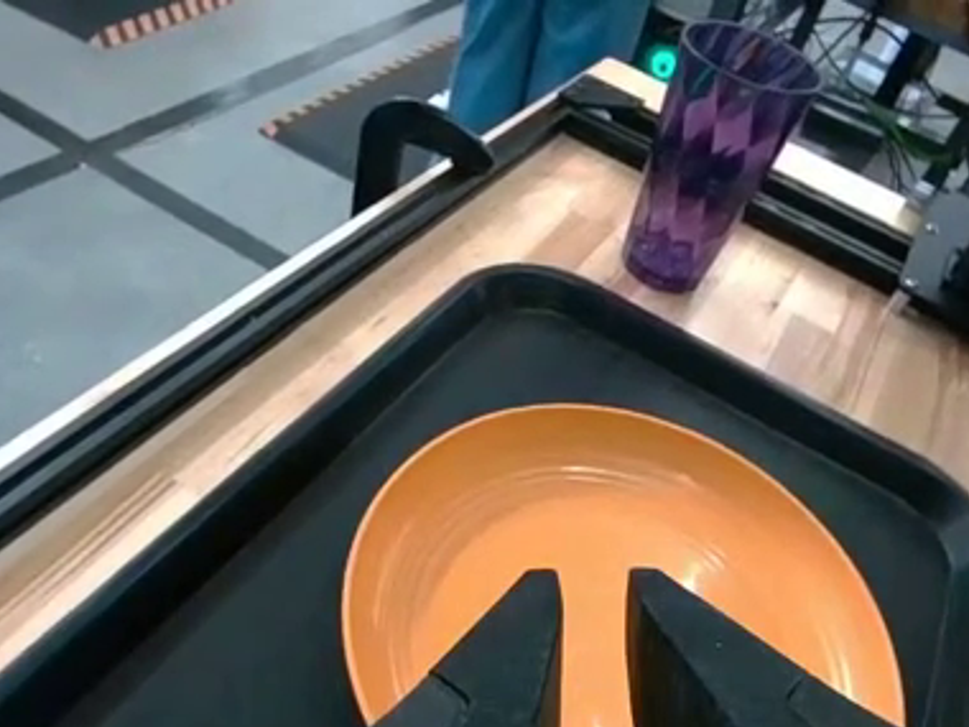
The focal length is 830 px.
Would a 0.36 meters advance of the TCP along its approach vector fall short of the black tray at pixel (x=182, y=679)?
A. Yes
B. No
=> B.
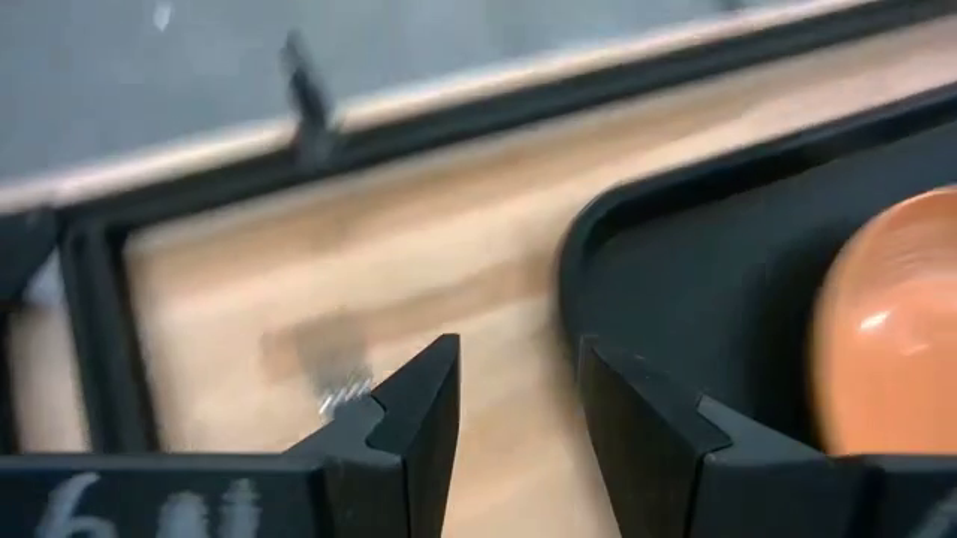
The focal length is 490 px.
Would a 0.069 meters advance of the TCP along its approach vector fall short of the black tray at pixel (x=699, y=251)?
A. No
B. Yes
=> B.
